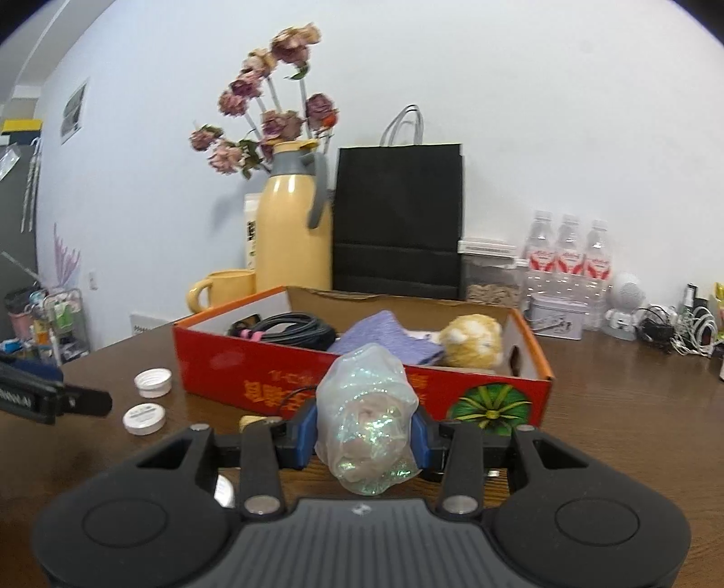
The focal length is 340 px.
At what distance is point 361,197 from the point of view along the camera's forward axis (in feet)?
2.045

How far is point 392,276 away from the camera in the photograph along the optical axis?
0.630m

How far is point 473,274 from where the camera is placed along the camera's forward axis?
22.41 inches

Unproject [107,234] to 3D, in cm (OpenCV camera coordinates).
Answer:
(-111.3, -40.2, 111.3)

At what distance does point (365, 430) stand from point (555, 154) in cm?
71.3

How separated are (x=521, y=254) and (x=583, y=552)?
69.6 centimetres

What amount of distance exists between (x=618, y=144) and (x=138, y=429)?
3.001ft

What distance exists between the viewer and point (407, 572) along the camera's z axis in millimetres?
40

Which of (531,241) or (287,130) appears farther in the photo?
(531,241)

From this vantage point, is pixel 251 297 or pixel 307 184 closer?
pixel 251 297

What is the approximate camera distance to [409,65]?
1.953 feet

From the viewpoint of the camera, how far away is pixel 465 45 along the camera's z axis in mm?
535

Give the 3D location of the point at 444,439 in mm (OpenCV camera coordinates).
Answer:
(25, 34, 97)

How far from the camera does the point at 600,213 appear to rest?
0.549 m

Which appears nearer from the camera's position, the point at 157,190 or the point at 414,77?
the point at 414,77

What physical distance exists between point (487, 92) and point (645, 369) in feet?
2.046

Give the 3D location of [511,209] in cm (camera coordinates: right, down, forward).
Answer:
(30.7, -24.4, 62.1)

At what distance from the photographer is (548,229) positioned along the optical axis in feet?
1.918

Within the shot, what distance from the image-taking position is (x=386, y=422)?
118 mm

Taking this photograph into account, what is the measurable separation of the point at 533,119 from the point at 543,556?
76.9 centimetres

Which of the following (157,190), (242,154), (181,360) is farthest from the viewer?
(157,190)

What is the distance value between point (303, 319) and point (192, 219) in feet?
2.506

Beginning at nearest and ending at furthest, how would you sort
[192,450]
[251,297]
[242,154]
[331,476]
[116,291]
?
[192,450] → [331,476] → [251,297] → [242,154] → [116,291]
